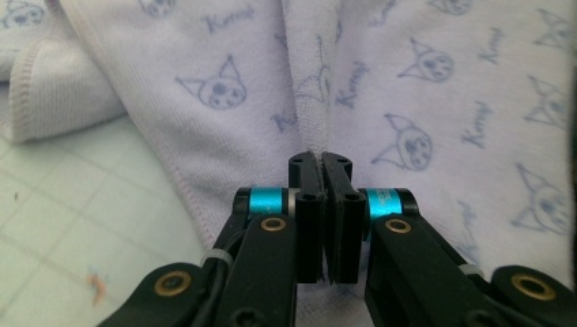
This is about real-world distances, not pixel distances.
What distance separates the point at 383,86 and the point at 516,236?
0.079 metres

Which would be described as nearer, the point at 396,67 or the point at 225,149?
the point at 225,149

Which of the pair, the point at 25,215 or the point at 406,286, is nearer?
the point at 406,286

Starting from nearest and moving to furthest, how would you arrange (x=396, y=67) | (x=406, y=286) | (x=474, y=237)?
(x=406, y=286), (x=474, y=237), (x=396, y=67)

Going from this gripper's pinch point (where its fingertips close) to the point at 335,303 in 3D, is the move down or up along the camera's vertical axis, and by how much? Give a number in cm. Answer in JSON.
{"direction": "down", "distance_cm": 3.4}

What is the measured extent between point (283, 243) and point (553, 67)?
168 millimetres

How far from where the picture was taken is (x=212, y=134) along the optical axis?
0.355 feet

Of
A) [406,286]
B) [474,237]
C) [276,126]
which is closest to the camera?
[406,286]

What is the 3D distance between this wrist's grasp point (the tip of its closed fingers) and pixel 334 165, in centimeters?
2.1

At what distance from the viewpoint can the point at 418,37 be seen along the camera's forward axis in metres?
0.157

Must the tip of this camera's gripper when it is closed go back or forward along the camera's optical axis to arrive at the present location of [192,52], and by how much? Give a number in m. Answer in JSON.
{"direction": "forward", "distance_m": 0.020}

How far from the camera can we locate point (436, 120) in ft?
0.411

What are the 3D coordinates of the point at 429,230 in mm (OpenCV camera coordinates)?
(36, 17, 74)

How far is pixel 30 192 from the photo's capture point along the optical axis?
0.394 feet

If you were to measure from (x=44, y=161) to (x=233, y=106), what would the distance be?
8.6 centimetres

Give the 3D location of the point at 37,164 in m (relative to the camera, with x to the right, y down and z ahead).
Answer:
(-0.108, 0.000, 0.125)

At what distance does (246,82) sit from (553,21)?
17.4 cm

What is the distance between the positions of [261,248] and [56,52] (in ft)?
0.413

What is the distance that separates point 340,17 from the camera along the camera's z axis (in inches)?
6.20

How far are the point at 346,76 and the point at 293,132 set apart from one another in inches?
1.76

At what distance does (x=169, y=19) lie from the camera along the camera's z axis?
138 mm

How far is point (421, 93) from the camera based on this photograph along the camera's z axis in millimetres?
135

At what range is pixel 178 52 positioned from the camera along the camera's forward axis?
0.131 m

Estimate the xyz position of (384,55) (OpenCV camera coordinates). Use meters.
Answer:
(0.049, -0.055, 0.150)

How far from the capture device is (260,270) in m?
0.057

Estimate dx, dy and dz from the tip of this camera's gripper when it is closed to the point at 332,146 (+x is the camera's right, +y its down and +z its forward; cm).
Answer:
(0.8, -1.4, 0.4)
